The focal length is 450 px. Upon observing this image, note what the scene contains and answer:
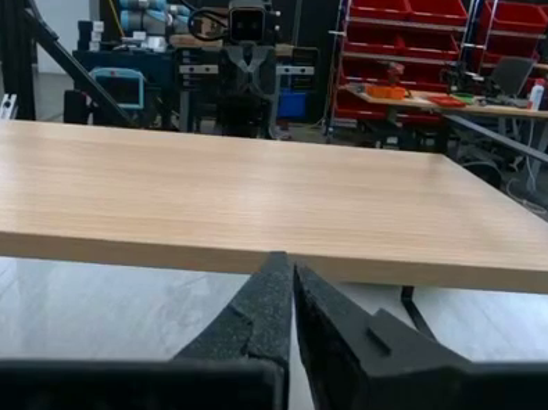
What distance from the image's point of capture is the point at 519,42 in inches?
142.57

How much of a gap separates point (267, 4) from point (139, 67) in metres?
1.971

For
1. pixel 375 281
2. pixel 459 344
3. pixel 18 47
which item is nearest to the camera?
pixel 375 281

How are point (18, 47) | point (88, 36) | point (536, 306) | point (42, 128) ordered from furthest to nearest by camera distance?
1. point (88, 36)
2. point (18, 47)
3. point (536, 306)
4. point (42, 128)

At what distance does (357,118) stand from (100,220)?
3171 mm

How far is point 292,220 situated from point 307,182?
0.061 meters

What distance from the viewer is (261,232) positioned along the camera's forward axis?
7.87 inches

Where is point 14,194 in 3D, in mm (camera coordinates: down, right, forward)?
(-5, -126, 207)

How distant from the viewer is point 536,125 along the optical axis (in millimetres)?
3292

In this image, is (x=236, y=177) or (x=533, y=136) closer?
(x=236, y=177)

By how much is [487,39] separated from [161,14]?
256.8 cm

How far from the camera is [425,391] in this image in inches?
1.74

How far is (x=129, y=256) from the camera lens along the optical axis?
0.179m

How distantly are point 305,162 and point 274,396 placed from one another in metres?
0.277

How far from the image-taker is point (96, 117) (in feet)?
2.647

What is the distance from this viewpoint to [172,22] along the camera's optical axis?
8.110 feet

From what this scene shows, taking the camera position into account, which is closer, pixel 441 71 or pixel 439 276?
pixel 439 276

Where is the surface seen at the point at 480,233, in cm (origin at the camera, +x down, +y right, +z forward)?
(1.4, 10.0, 22.5)

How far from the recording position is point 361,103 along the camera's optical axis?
324.2 cm

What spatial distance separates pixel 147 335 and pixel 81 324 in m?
0.054

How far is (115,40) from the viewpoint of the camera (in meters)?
2.439

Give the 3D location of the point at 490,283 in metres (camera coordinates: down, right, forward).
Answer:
(0.033, 0.091, 0.198)

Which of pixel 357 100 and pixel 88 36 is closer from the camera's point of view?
pixel 88 36
